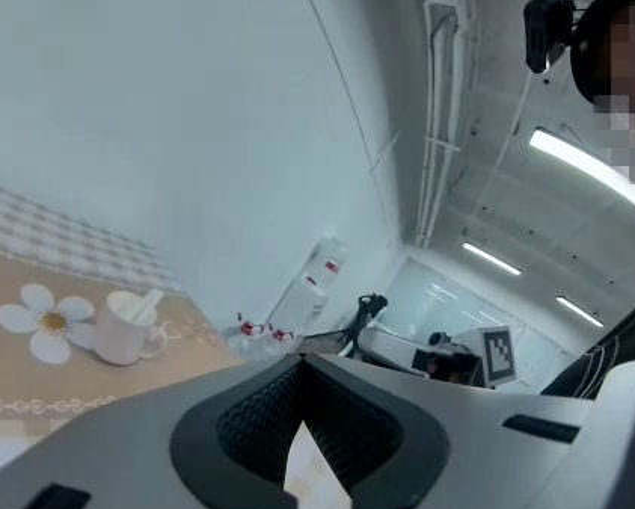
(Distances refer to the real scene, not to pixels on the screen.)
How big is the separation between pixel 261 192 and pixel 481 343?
118.7 cm

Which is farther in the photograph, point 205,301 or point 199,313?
point 205,301

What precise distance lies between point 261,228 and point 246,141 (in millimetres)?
537

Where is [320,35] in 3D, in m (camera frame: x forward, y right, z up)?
(0.932, 0.038, 1.182)

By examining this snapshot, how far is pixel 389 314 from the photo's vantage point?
4.925 meters

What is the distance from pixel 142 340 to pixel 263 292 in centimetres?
143.3

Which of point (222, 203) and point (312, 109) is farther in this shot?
point (312, 109)

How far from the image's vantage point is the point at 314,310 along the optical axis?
1937mm

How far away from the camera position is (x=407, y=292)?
4.907 metres

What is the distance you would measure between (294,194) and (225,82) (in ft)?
2.625

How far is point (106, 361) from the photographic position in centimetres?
25.1

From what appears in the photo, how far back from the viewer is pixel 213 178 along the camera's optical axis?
925mm

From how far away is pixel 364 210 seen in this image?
2481mm

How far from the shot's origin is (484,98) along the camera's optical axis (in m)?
2.089

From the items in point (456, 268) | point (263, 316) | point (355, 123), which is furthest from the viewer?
point (456, 268)

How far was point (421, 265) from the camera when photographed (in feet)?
16.169

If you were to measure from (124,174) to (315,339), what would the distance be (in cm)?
322.0

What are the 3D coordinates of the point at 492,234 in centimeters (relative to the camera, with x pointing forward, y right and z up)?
(416.2, 365.8, 36.6)

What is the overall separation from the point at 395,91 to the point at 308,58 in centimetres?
129.0

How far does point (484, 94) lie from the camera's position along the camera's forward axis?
1.866 metres

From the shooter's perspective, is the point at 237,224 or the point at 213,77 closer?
the point at 213,77

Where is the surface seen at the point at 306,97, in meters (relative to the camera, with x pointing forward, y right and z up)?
(1.104, -0.048, 0.873)

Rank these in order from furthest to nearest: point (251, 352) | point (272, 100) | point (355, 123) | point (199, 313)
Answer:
point (355, 123) > point (251, 352) > point (272, 100) > point (199, 313)
